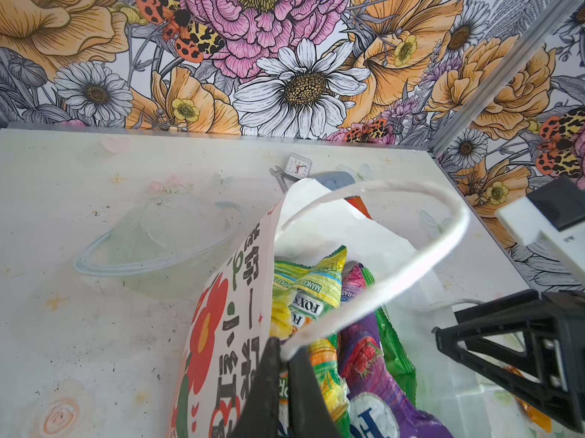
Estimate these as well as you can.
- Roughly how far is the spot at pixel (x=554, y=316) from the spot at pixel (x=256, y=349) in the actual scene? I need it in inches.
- 7.3 in
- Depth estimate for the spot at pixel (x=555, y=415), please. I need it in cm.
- 15.9 cm
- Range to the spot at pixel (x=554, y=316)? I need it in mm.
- 158 mm
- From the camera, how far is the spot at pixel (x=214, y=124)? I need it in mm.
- 610 mm
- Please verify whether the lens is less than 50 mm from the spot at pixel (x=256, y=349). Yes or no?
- no
